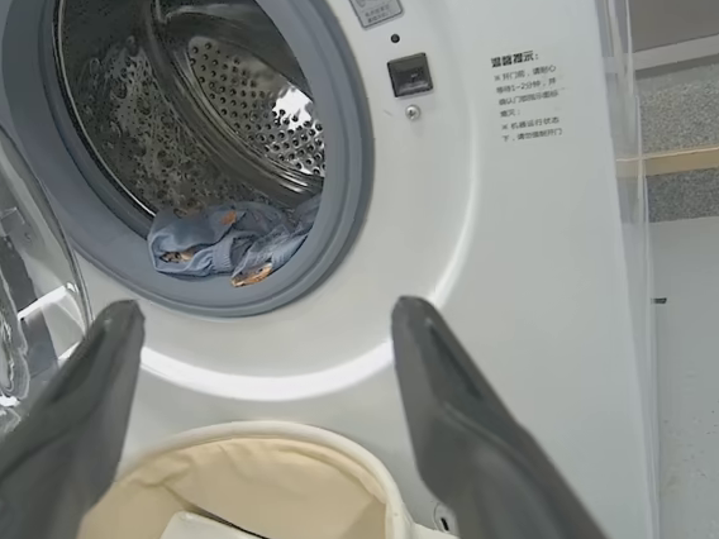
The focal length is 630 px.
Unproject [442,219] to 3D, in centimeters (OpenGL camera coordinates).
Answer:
(5.2, 3.2, -41.0)

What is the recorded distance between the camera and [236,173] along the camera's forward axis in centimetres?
83.0

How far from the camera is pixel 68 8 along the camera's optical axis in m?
0.51

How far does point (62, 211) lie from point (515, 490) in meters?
0.53

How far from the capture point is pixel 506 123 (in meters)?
0.34

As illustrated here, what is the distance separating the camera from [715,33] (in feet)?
3.57

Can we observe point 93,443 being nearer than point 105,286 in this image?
Yes

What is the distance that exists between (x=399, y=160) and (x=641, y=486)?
27.7 cm

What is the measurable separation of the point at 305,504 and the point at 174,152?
0.45 m

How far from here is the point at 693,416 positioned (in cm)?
70.1

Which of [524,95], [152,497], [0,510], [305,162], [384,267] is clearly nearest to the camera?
[0,510]

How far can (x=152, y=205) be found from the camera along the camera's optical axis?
23.61 inches

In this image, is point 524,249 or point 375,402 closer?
point 524,249

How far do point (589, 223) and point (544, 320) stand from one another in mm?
75

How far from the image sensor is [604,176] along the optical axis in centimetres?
34.5

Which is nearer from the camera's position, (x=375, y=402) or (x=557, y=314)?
(x=557, y=314)

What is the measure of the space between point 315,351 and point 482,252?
187 millimetres

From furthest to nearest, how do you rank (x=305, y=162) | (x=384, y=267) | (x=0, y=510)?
(x=305, y=162) > (x=384, y=267) > (x=0, y=510)

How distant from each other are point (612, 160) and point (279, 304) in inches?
10.57

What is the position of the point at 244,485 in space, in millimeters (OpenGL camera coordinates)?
(-106, -199, -578)

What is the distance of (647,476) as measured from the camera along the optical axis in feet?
1.49

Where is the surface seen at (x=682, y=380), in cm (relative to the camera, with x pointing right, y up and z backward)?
(35.0, -12.0, -74.4)

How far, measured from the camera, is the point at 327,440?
52.2 centimetres
